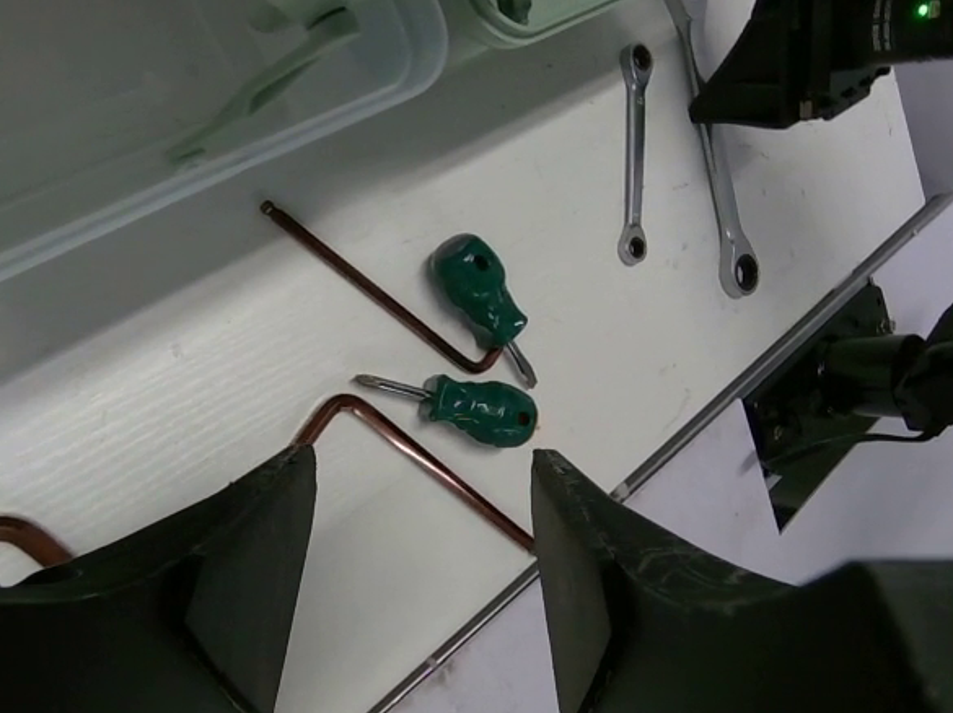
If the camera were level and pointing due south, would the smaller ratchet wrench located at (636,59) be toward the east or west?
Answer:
west
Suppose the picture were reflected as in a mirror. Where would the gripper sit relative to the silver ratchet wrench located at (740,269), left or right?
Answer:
right
